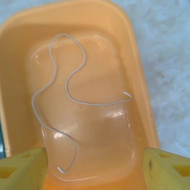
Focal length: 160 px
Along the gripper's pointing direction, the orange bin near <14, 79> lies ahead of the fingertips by 12.6 cm.
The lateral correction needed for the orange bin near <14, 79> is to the left.
